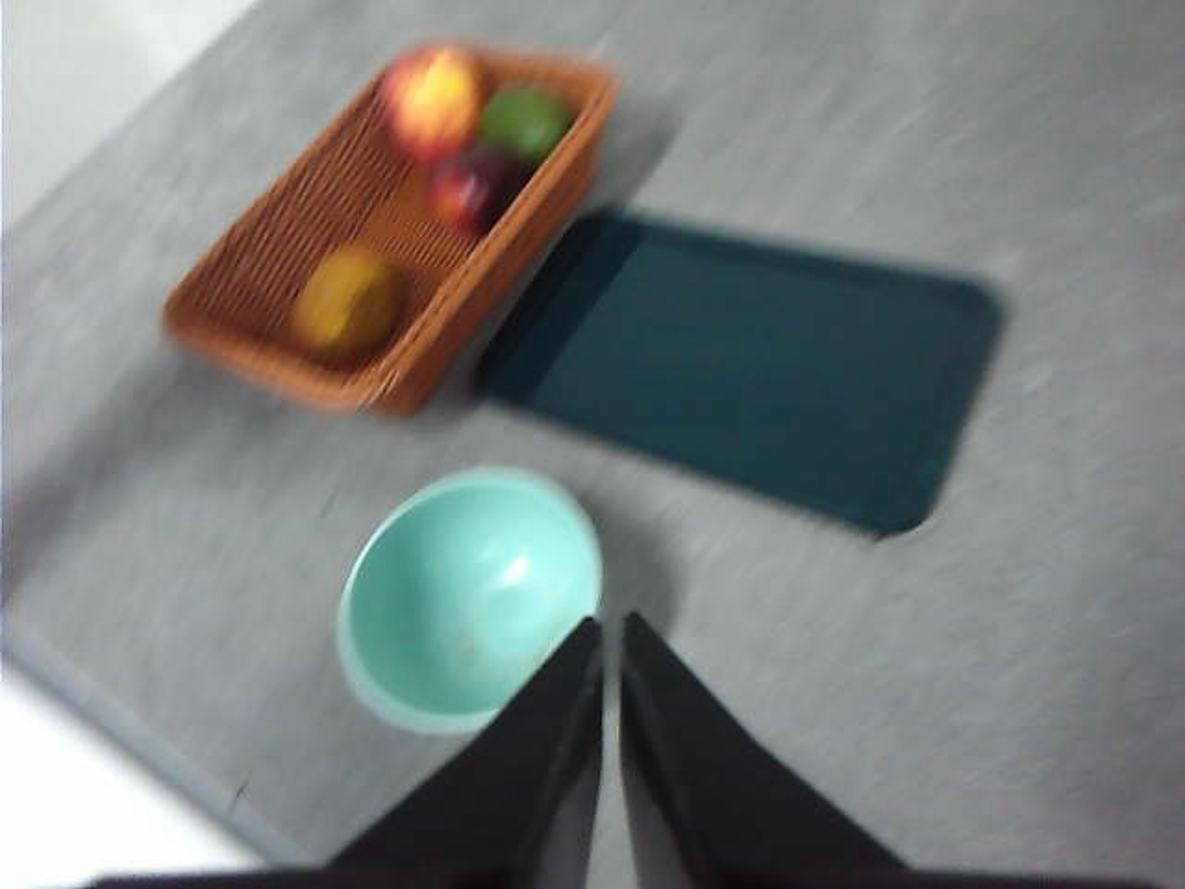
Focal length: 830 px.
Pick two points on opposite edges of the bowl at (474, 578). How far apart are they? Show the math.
True size ≈ 12.7 cm
Opposite edges: (360, 699), (563, 491)
Size in pixels = sqrt((563 - 360)^2 + (699 - 491)^2) = 291 px
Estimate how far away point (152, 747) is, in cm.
43.0
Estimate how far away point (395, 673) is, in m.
0.39
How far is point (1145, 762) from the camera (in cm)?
31.8
